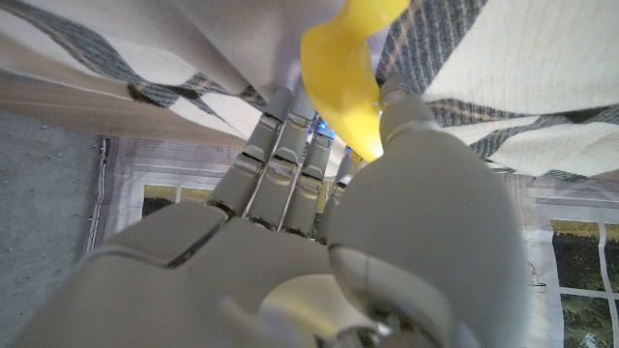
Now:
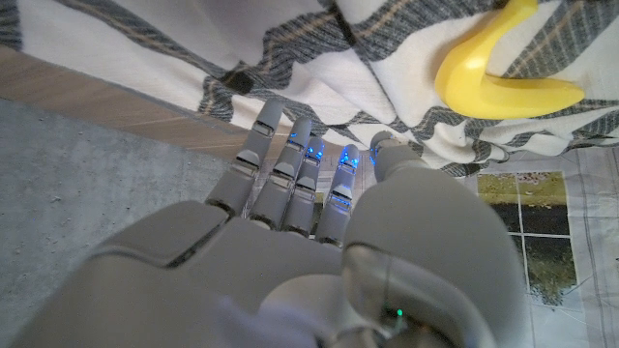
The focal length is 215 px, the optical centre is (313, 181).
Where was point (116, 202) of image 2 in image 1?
out of view
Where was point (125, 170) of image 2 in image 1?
out of view
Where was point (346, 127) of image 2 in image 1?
[198, 96]
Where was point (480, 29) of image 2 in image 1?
out of view
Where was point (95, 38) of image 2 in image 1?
out of view
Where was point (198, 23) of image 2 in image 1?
out of view
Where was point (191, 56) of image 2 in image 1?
out of view
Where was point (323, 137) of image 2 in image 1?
[177, 111]
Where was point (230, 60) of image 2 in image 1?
out of view
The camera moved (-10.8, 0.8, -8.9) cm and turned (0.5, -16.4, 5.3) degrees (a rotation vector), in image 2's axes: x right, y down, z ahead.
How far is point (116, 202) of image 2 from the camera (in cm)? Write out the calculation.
In image 1: out of view, so can't triangulate
Depth ≈ 44.9 cm
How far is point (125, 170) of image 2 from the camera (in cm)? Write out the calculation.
In image 1: out of view, so can't triangulate
Depth ≈ 46.3 cm
